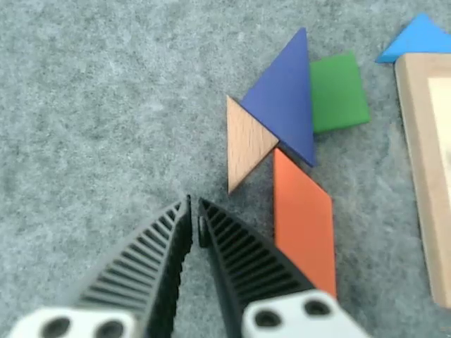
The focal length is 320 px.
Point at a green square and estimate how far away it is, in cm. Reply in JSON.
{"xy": [337, 92], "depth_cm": 14.3}
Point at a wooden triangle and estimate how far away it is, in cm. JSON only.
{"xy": [246, 141], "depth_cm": 13.5}
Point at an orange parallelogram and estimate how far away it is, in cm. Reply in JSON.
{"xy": [302, 219], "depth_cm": 12.8}
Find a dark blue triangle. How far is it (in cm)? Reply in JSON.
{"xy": [285, 105], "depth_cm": 13.6}
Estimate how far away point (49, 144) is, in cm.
14.3
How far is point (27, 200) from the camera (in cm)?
13.8
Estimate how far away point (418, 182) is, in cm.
14.2
